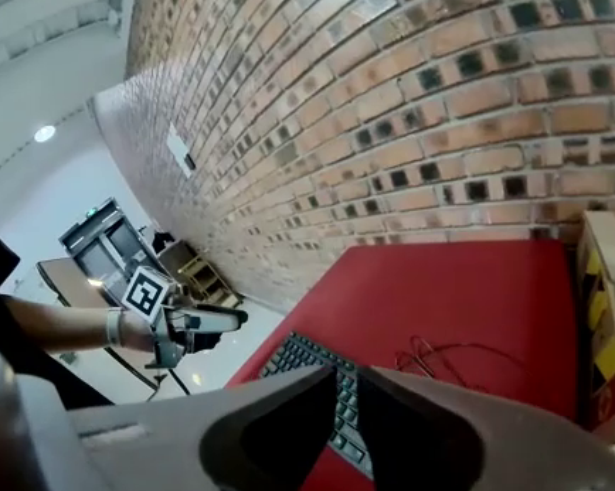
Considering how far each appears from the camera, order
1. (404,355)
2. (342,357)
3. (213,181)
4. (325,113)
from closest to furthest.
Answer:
(404,355)
(342,357)
(325,113)
(213,181)

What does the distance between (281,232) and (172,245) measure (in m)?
2.570

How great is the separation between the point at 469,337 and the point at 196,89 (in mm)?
1222

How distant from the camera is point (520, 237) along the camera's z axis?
13.08 inches

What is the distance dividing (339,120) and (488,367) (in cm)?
58.8

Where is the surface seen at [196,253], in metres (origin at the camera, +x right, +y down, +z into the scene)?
(-1.582, 0.107, 2.936)

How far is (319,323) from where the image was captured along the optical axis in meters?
0.486

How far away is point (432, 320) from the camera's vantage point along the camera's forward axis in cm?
32.3

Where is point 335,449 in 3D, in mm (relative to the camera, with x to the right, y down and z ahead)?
(27, 282, 222)

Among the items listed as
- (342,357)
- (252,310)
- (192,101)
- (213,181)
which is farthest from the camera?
(252,310)

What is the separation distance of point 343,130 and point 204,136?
0.789 metres

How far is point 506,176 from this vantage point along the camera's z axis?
0.986 feet

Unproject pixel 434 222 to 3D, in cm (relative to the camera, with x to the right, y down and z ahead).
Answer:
(31.7, -6.1, 47.8)

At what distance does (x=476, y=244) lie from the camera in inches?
16.03

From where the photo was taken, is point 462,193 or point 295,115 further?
point 295,115

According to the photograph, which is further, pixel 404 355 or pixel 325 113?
pixel 325 113

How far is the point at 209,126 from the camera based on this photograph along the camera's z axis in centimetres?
88.9

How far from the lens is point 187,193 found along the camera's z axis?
5.363ft

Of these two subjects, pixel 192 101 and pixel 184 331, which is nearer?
pixel 184 331

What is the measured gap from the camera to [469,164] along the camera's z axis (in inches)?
13.54

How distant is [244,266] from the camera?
5.942ft

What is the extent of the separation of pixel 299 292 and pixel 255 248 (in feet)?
1.312

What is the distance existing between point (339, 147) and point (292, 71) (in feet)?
0.791
